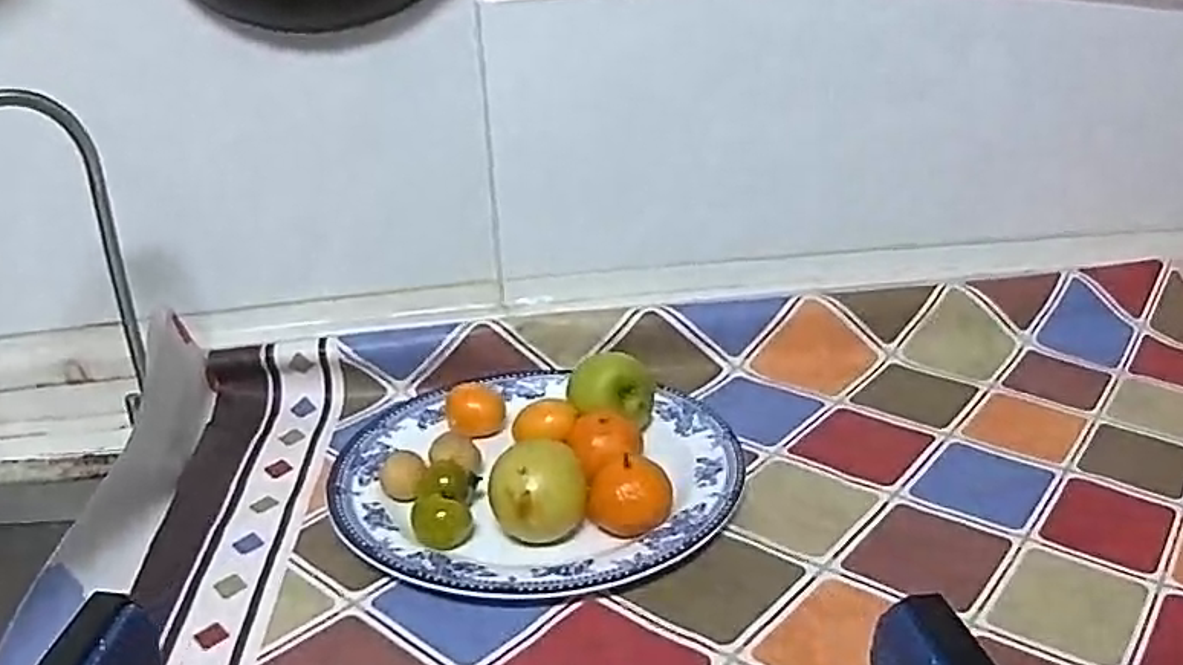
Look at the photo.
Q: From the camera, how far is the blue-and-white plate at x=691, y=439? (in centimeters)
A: approximately 51.4 centimeters
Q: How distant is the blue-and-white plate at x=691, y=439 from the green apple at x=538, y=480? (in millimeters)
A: approximately 118 millimeters
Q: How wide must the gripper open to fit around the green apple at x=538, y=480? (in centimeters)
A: approximately 4.6 centimeters
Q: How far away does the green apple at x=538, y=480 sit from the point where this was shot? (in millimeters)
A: approximately 435 millimeters
